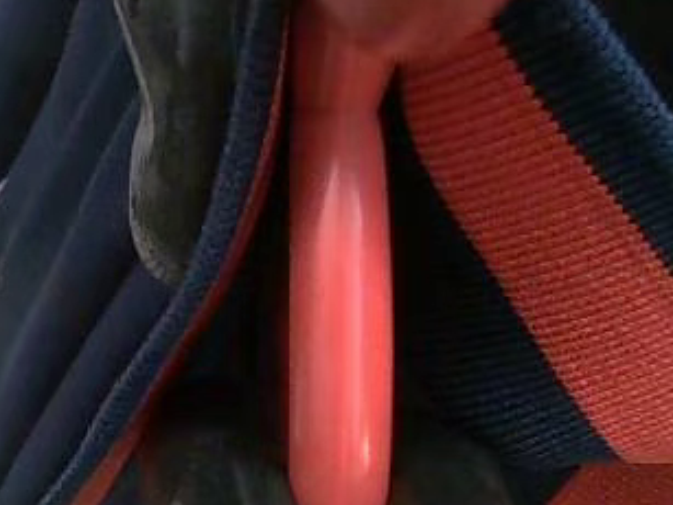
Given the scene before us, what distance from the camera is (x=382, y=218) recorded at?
7.2 centimetres

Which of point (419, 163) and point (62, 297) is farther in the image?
point (62, 297)

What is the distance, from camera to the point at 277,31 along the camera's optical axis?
68mm

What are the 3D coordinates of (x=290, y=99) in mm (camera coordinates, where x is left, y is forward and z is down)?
(4, 71, -12)

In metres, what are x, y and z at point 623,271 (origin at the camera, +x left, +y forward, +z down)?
(-0.023, 0.075, 0.002)

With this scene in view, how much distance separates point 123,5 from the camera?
0.08 meters

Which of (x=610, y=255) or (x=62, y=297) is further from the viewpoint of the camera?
(x=62, y=297)

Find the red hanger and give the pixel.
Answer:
[343,354]

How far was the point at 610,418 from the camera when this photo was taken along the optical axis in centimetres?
8.3

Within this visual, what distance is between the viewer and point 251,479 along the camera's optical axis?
6.9 centimetres

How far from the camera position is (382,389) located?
0.228 ft

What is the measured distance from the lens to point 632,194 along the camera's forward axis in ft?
0.23

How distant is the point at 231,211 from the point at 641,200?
31mm

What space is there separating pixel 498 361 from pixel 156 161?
0.116 ft

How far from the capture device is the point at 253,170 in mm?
71

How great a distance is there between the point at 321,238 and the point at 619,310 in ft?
0.09
